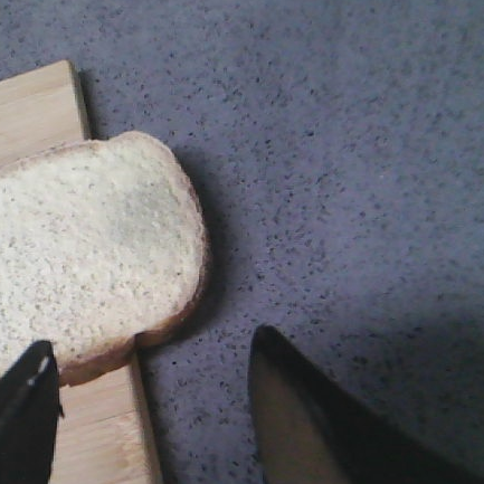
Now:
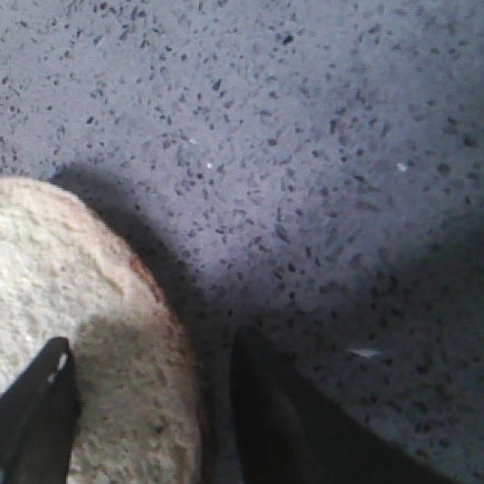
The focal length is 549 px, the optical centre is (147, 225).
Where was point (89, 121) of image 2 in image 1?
[190, 134]
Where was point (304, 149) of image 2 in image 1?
[301, 187]
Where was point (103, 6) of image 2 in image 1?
[219, 81]
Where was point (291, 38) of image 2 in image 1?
[312, 135]
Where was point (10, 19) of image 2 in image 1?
[161, 66]
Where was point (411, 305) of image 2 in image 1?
[326, 270]
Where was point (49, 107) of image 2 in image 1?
[168, 119]
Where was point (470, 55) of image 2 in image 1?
[390, 172]
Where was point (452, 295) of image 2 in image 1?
[345, 270]
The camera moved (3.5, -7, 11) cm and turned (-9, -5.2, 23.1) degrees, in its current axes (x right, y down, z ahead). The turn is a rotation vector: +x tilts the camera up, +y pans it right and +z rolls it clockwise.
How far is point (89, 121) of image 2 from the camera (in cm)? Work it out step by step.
Match in image 1: (190, 134)
Lens distortion: small
With the camera's turn undone = (190, 134) rotated by (9, 5.2, -23.1) degrees = (183, 23)
Parallax in y = 23 − 121 = -98 px
Pixels from centre = 23 − 225 = -202 px
Depth = (focal length × move down − pixels from centre × move ahead) ÷ parallax = (549 × (-7) − (-202) × 11) ÷ (-98) = (-3843 − (-2222)) ÷ (-98) = -1621 ÷ (-98) = 16.5 cm
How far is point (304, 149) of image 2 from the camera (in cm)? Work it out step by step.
Match in image 1: (301, 187)
Lens distortion: small
With the camera's turn undone = (301, 187) rotated by (9, 5.2, -23.1) degrees = (314, 26)
Parallax in y = 26 − 149 = -123 px
Pixels from centre = 26 − 225 = -199 px
Depth = (focal length × move down − pixels from centre × move ahead) ÷ parallax = (549 × (-7) − (-199) × 11) ÷ (-123) = (-3843 − (-2189)) ÷ (-123) = -1654 ÷ (-123) = 13.4 cm
